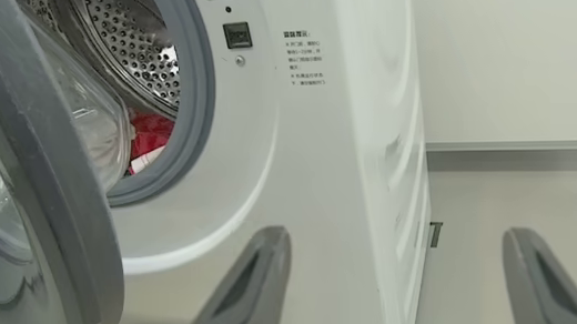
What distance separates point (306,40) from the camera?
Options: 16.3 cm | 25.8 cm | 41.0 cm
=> 41.0 cm
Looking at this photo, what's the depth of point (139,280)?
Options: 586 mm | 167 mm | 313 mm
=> 586 mm
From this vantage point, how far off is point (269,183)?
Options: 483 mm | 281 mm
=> 483 mm
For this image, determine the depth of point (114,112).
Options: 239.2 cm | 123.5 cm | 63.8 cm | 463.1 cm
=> 63.8 cm
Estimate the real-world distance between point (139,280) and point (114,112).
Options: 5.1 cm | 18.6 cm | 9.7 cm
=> 18.6 cm
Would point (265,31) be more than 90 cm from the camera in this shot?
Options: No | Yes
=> No
